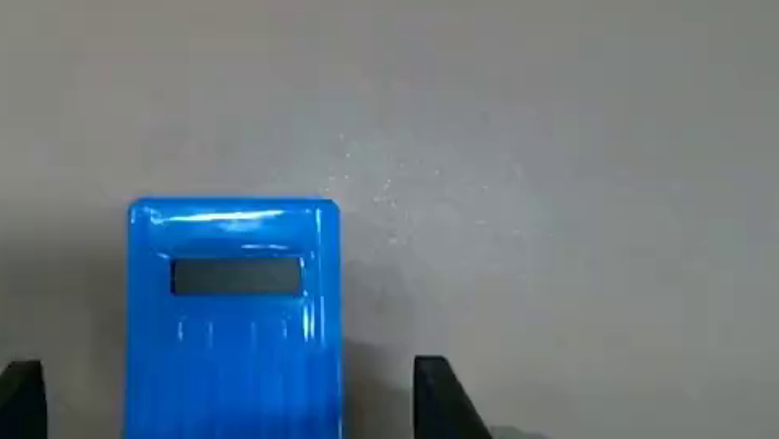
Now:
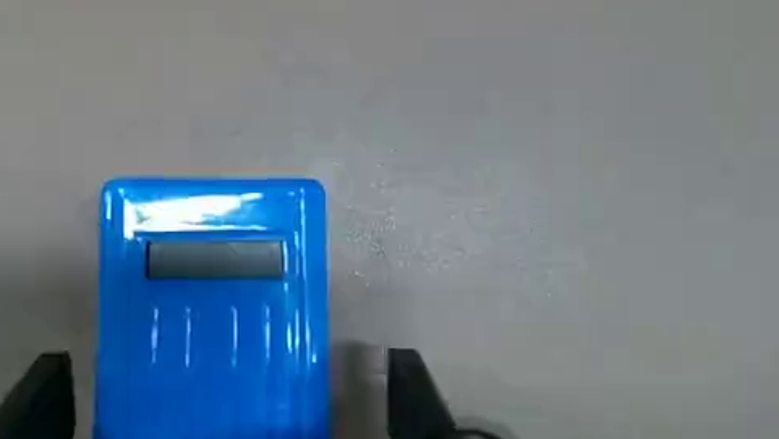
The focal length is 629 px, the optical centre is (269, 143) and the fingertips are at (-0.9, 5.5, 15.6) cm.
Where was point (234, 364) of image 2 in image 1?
[254, 372]
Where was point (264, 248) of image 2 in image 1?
[282, 266]
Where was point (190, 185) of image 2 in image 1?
[211, 204]
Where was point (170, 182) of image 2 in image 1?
[193, 201]
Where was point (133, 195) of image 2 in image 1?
[158, 214]
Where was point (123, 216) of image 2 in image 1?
[149, 234]
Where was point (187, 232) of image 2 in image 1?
[209, 250]
